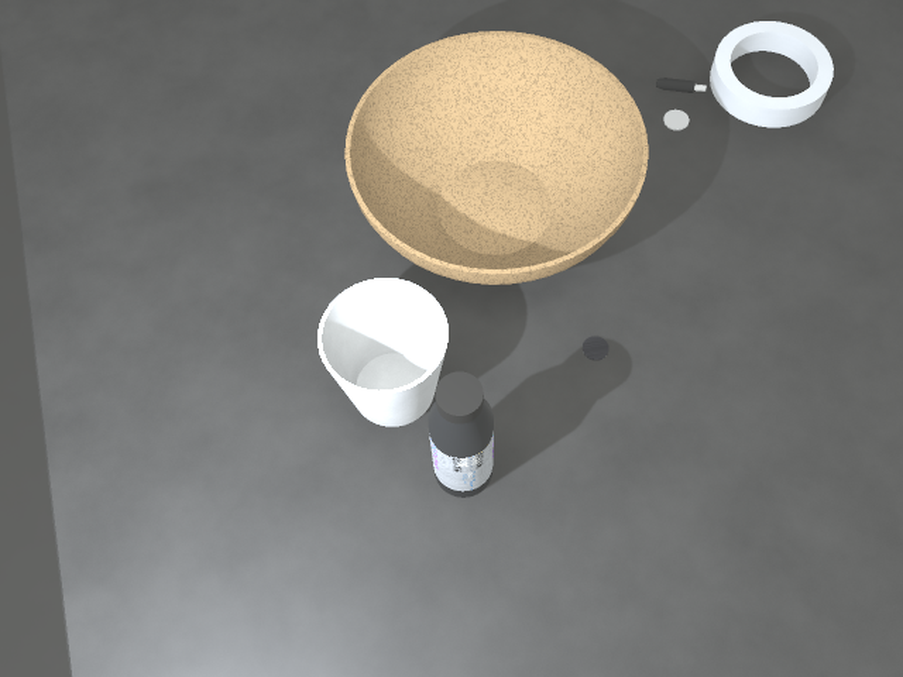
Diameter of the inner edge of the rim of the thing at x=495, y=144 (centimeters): 23
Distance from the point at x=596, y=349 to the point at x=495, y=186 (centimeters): 17
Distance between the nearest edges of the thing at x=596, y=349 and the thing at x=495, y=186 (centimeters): 6
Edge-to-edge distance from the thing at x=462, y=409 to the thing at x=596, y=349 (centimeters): 11
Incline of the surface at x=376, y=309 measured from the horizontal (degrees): 81
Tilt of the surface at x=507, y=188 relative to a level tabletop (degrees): 0
